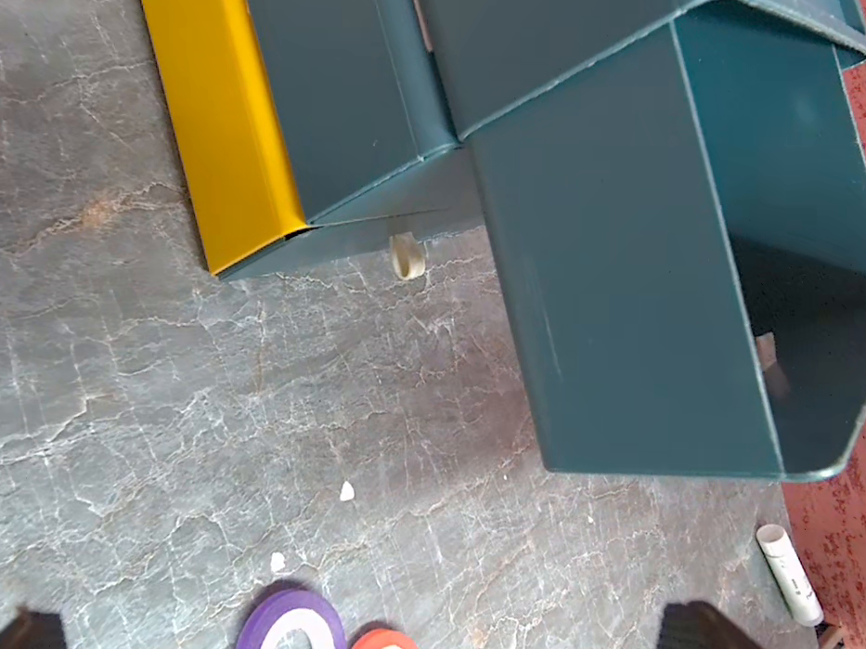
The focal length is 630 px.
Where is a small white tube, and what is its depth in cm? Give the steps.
Location: (776, 544)
Edges: (766, 524), (814, 626)
Span in the image = √((814 - 766)² + (626 - 524)²) = 113 px
True span ≈ 10.4 cm
Depth = focal length × true span / span in the image = 630 × 10.4 / 113 = 58.0 cm
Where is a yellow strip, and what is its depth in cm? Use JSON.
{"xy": [195, 6], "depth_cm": 25.4}
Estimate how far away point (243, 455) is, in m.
0.281
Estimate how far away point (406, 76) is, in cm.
18.1
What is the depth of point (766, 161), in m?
0.277
